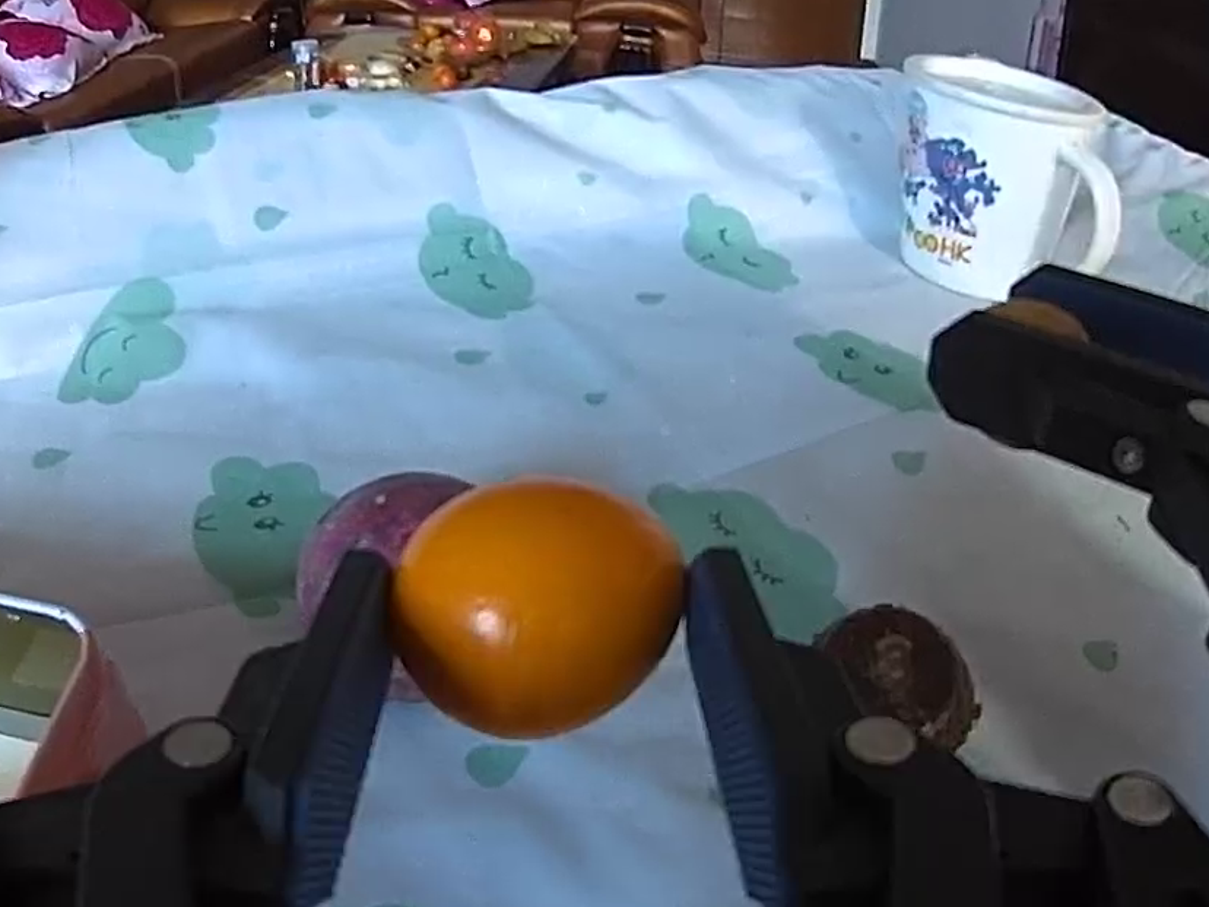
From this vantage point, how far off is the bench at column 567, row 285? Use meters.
0.374
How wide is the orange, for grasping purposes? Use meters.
0.037
